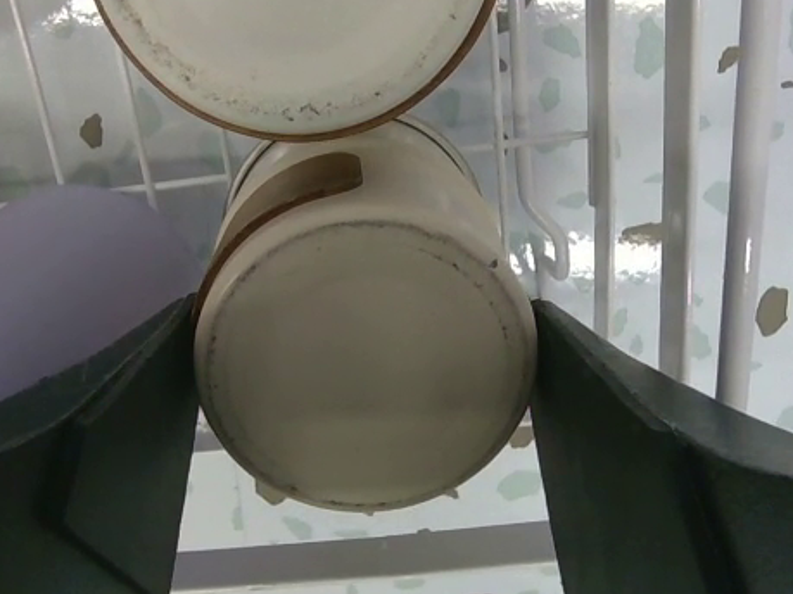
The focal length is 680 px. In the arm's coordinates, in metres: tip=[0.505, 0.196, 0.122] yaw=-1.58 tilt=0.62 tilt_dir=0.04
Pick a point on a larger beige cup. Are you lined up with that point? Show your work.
Larger beige cup: pixel (365, 342)
Where the gripper would land if lowered vertically: (366, 318)
Offset right in the image ≈ 0.001 m
Offset up in the image ≈ 0.006 m (as if seen from straight overhead; perspective puts the point's pixel below the landing spot)
Image right, in the arm's axes = (cos(yaw), sin(yaw)) = (cos(-1.58), sin(-1.58)) = (-0.009, -1.000)
Image up, in the arm's axes = (-sin(yaw), cos(yaw)) = (1.000, -0.009)
Move = offset right × image right + offset up × image up = 0.001 × (-0.009, -1.000) + 0.006 × (1.000, -0.009) = (0.006, -0.001) m
New position = tip + move = (0.505, 0.196) + (0.006, -0.001) = (0.511, 0.195) m
Length of the move = √(0.006² + (-0.001)²) = 0.006 m
Lined up (within 0.02 m)? 0.006 < 0.02, so yes
